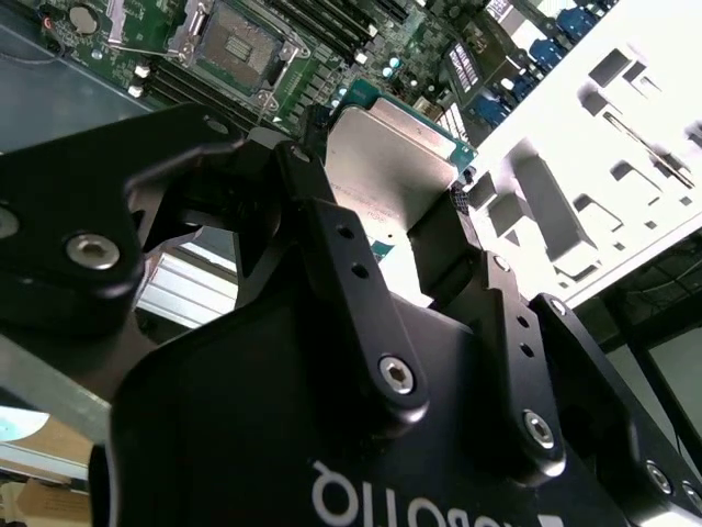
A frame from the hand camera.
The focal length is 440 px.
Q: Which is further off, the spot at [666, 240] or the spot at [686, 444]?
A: The spot at [686, 444].
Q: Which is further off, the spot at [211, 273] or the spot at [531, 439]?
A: The spot at [211, 273].
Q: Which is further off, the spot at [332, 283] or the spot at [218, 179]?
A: The spot at [218, 179].
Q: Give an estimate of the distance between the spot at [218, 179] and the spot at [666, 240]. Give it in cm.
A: 57.0 cm.
